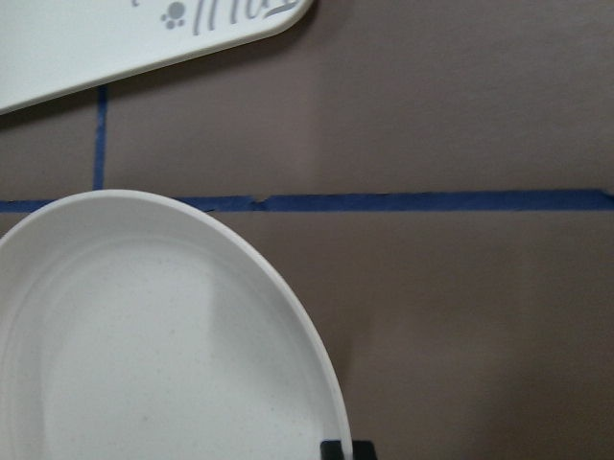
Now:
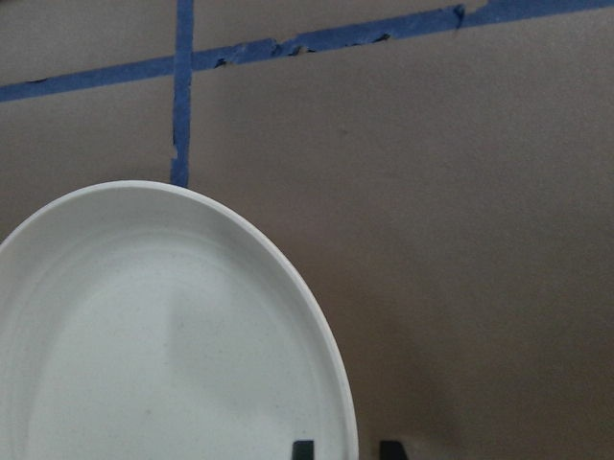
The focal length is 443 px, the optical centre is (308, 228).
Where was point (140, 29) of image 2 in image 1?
[65, 175]
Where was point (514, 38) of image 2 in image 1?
[271, 224]
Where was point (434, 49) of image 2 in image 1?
[227, 223]
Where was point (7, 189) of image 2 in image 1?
out of view
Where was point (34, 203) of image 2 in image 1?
out of view
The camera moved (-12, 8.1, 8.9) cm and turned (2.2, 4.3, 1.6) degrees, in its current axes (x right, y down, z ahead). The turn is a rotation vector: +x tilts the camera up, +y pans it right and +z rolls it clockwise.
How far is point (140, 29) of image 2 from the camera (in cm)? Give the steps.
Same point in image 1: (65, 175)
Lens distortion: small
Without the rotation = (65, 175) rotated by (-2.2, -4.3, -1.6) degrees = (20, 198)
Parallax in y = 198 − 29 = 169 px
Pixels from centre = 198 − 228 = -30 px
Depth = (focal length × move down − pixels from centre × move ahead) ÷ parallax = (443 × 8.1 − (-30) × 8.9) ÷ 169 = (3588.3 − (-267)) ÷ 169 = 3855.3 ÷ 169 = 22.8 cm
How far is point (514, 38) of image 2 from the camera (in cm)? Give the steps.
Same point in image 1: (271, 224)
Lens distortion: small
Without the rotation = (271, 224) rotated by (-2.2, -4.3, -1.6) degrees = (237, 243)
Parallax in x = 237 − 514 = -277 px
Pixels from centre = 237 − 308 = -71 px
Depth = (focal length × move right − pixels from centre × move ahead) ÷ parallax = (443 × (-12) − (-71) × 8.9) ÷ (-277) = (-5316 − (-631.9)) ÷ (-277) = -4684.1 ÷ (-277) = 16.9 cm
